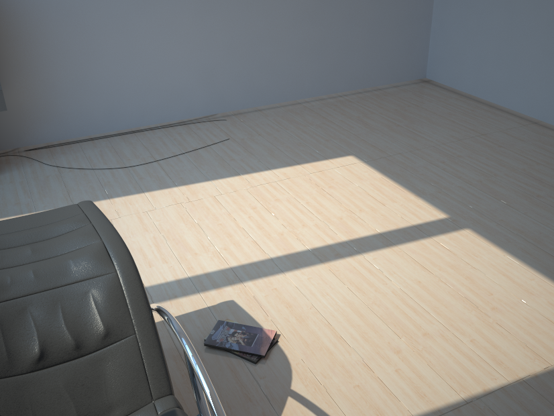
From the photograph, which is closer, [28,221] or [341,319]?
[28,221]

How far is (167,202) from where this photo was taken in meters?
4.24

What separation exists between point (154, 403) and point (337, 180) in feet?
9.04

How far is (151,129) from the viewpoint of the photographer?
5577 mm

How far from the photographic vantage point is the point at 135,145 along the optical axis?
5.25 meters

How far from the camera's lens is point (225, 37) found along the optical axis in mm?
5557

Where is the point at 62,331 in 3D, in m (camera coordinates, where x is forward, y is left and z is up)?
(2.11, 0.76, -0.44)

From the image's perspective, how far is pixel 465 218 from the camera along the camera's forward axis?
3.96 metres

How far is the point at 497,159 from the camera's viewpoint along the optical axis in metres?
4.82

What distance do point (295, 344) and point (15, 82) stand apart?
137 inches

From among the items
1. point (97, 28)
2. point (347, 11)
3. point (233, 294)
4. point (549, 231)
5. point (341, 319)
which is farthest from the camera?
point (347, 11)

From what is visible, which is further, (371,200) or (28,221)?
(371,200)

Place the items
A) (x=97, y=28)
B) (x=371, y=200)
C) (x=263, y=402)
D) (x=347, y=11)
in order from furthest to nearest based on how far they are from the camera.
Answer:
1. (x=347, y=11)
2. (x=97, y=28)
3. (x=371, y=200)
4. (x=263, y=402)

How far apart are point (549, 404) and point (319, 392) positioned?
97cm

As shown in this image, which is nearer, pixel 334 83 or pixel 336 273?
pixel 336 273

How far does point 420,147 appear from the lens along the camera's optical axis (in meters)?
5.08

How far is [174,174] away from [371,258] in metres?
1.86

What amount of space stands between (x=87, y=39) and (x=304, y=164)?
211cm

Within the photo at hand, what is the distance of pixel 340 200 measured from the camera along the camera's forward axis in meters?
4.22

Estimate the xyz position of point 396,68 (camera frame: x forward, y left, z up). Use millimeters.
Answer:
(6570, -1318, 1538)

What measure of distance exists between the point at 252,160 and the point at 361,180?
952 millimetres

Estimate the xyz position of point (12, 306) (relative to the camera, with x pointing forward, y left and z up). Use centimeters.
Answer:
(213, 95, -36)

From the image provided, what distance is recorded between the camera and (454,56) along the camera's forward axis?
20.7ft
